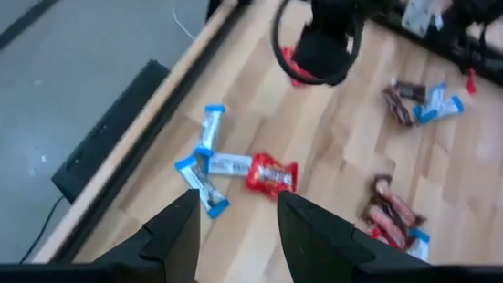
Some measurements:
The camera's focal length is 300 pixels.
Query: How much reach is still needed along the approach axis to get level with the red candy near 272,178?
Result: 30.0cm.
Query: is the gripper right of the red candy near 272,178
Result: No.
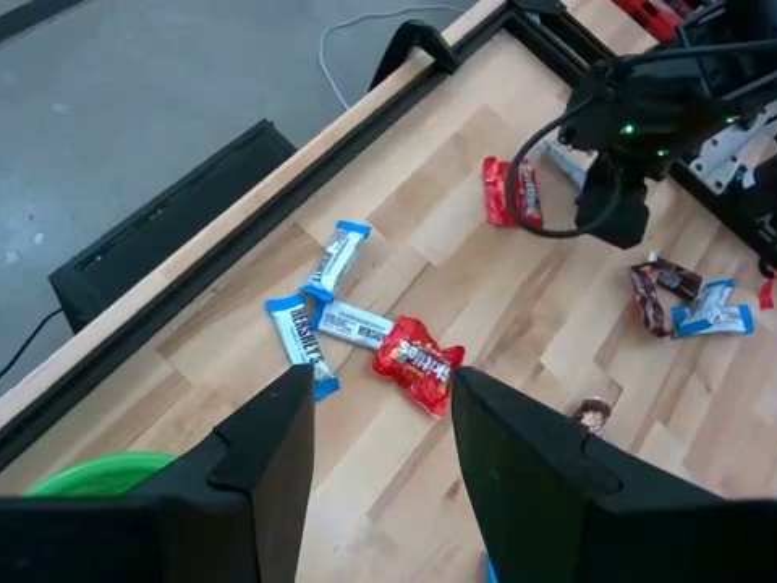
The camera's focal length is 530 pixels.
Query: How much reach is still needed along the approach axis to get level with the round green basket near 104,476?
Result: 13.5cm.
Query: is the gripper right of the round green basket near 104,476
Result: Yes.
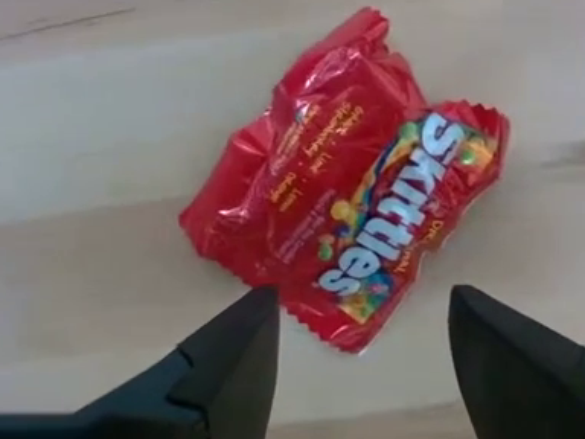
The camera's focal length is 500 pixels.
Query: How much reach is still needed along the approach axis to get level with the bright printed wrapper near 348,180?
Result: 3.1cm.
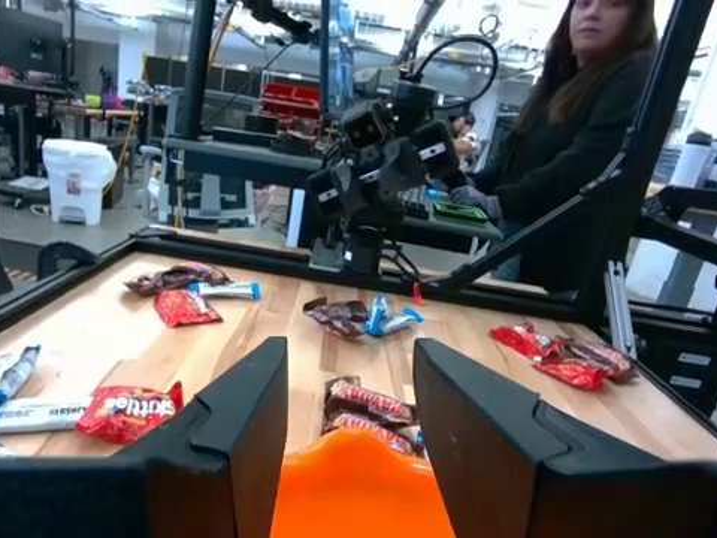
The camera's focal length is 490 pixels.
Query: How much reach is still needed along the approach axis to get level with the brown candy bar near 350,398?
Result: 25.7cm.
